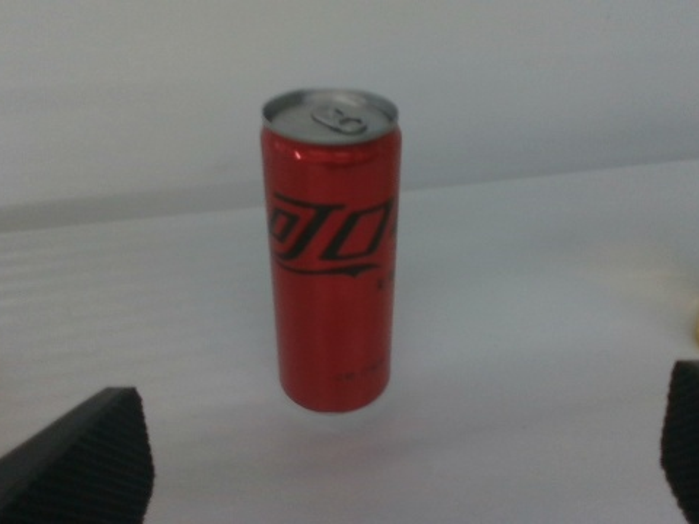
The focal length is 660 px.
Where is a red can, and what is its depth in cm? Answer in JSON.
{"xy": [329, 136], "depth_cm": 24.1}
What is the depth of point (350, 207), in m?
0.250
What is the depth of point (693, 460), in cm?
10.8
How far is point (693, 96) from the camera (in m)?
0.573
